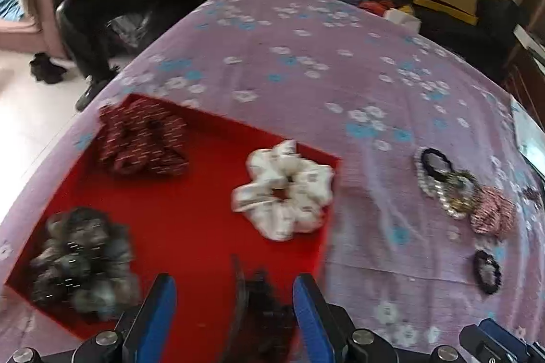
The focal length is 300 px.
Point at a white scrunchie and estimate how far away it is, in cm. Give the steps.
Pixel: (279, 168)
Edges: (264, 236), (300, 156)
Size in the image = sqrt((300 - 264)^2 + (236 - 156)^2) = 88 px
Actual size: about 8.1 cm
Distance = focal length * actual size / size in the image = 300 * 8.1 / 88 = 27.6 cm
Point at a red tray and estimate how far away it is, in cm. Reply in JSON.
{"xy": [185, 231], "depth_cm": 26.1}
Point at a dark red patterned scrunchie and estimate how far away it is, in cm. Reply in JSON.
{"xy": [140, 135], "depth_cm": 26.1}
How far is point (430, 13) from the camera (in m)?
0.870
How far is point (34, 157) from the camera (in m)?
1.196
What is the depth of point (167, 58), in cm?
37.6
